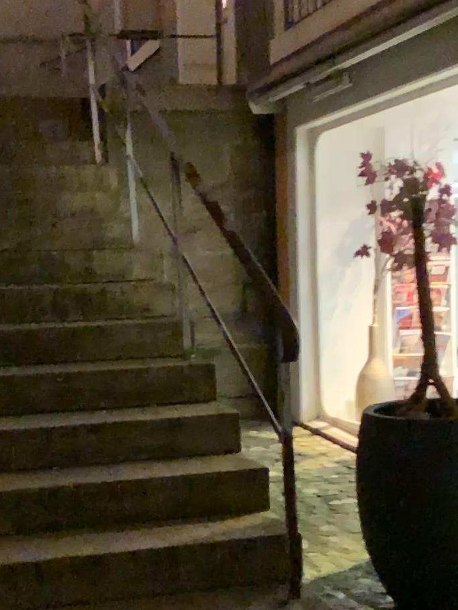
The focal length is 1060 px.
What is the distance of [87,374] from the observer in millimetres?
4407

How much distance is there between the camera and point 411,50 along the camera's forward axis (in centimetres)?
488

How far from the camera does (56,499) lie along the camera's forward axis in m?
3.72

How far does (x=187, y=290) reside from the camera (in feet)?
15.1

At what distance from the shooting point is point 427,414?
3445 mm

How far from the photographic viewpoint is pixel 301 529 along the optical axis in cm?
448

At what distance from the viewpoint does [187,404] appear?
4.30m
